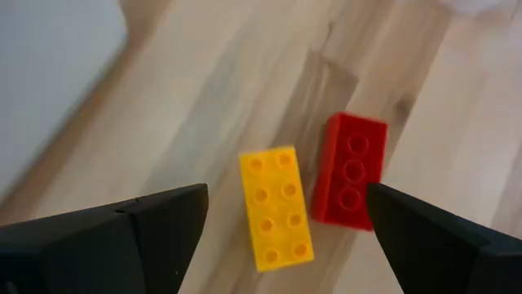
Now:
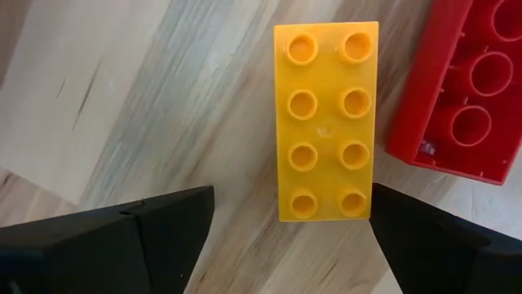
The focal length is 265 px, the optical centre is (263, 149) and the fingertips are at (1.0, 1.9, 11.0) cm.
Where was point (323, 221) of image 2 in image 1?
[283, 267]
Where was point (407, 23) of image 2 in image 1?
[314, 139]
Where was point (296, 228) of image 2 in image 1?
[257, 280]
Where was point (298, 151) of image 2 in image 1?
[263, 222]
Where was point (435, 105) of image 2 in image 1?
[330, 186]
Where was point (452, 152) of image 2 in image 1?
[343, 214]
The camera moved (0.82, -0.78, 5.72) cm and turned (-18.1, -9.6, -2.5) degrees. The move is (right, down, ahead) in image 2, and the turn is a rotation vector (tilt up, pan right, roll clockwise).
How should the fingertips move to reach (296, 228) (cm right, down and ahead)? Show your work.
Same point in image 1: (257, 280)
Lens distortion: small
Without the rotation = (257, 280) rotated by (18.1, 9.6, 2.5) degrees = (297, 188)
Shift in y = 188 − 228 = -40 px
Pixels from centre = 188 − 149 = 39 px
Depth = (focal length × move down − pixels from centre × move ahead) / shift = (265 × (-0.78) − 39 × 5.72) / (-40) = (-206.7 − 223.08) / (-40) = -429.78 / (-40) = 10.7 cm
Right of the camera = (x − centre x) × depth / focal length = (296 − 263) × 10.7 / 265 = 1.3 cm
Down from the camera = (y − centre y) × depth / focal length = (228 − 149) × 10.7 / 265 = 3.2 cm
From the fingertips = (right, down, depth) − fingertips = (1.3, 3.2, 10.7) − (1.0, 1.9, 11.0) = (0.3, 1.3, -0.3) cm
If I closed now, would that point be between the fingertips? maybe
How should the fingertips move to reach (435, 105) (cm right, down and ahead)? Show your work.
Same point in image 1: (330, 186)
Lens distortion: small
Without the rotation = (330, 186) rotated by (18.1, 9.6, 2.5) degrees = (381, 105)
Shift in x = 381 − 435 = -54 px
Pixels from centre = 381 − 263 = 118 px
Depth = (focal length × move right − pixels from centre × move ahead) / shift = (265 × 0.82 − 118 × 5.72) / (-54) = (217.3 − 674.96) / (-54) = -457.66 / (-54) = 8.5 cm
Right of the camera = (x − centre x) × depth / focal length = (435 − 263) × 8.5 / 265 = 5.5 cm
Down from the camera = (y − centre y) × depth / focal length = (105 − 149) × 8.5 / 265 = -1.4 cm
From the fingertips = (right, down, depth) − fingertips = (5.5, -1.4, 8.5) − (1.0, 1.9, 11.0) = (4.5, -3.3, -2.5) cm
If I closed now, would that point be between the fingertips? no
